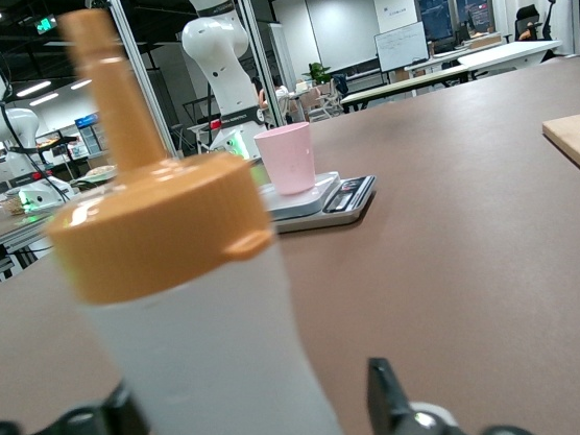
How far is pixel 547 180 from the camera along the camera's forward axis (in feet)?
1.44

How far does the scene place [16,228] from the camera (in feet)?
4.45

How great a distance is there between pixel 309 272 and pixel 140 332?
30.6 centimetres

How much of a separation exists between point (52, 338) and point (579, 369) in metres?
0.45

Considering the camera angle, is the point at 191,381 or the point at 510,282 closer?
the point at 191,381

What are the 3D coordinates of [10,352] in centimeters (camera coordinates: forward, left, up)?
(41.5, 28.9, -13.9)

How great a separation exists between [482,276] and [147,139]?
278 millimetres

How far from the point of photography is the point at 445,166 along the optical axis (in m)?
0.59

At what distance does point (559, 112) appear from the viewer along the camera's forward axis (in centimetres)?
71.4

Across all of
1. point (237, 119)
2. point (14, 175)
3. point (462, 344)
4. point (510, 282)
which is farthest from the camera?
point (14, 175)

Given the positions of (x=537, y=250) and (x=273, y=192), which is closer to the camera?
(x=537, y=250)

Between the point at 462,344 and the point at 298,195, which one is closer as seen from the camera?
the point at 462,344

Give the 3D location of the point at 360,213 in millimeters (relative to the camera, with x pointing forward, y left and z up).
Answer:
(508, -89, 5)

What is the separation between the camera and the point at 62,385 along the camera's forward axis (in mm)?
324

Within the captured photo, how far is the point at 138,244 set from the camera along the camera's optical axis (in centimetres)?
8.4

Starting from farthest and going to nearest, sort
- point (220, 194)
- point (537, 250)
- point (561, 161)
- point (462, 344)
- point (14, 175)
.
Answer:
point (14, 175)
point (561, 161)
point (537, 250)
point (462, 344)
point (220, 194)

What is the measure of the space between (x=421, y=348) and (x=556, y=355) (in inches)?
2.80

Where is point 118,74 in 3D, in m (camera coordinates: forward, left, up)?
(0.098, 0.042, 0.035)

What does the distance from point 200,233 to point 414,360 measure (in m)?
0.20

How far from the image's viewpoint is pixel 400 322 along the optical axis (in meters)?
0.28

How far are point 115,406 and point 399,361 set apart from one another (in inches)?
6.87

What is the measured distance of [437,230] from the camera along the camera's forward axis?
40.3cm

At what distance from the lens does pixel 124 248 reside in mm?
84
